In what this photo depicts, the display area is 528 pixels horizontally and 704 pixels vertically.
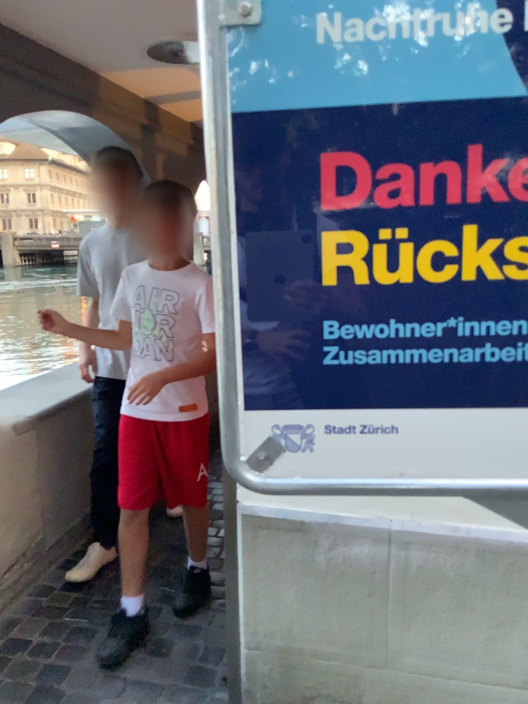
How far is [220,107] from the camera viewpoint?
734 millimetres

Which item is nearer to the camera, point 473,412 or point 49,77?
point 473,412

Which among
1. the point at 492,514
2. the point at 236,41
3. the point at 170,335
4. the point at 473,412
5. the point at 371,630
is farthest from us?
the point at 170,335

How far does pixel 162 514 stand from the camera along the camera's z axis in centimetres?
228

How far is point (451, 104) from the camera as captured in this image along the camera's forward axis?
71 centimetres

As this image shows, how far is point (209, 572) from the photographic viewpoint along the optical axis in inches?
84.8

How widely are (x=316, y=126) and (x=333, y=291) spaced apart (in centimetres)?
21

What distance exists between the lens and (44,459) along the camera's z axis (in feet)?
8.00

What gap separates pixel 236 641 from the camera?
5.08 feet

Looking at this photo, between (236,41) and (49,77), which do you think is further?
(49,77)

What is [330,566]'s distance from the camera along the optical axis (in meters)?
1.43

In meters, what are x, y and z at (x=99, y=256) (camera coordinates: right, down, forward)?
(-0.71, -0.38, 2.51)

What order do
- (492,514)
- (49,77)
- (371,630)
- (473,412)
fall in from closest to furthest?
(473,412)
(492,514)
(371,630)
(49,77)

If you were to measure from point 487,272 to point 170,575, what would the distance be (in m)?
1.94

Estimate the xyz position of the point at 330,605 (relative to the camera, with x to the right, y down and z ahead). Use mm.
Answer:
(168, 652, 1452)

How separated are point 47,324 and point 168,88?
64.8 inches

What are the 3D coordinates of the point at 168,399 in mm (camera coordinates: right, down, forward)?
(-326, 187, 1992)

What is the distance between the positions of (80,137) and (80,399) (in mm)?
1361

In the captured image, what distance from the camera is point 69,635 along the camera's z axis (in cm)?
205

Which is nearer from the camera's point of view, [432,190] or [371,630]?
[432,190]

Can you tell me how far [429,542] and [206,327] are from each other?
42.3 inches

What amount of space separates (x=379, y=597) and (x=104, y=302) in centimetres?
163

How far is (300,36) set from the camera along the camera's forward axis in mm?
710
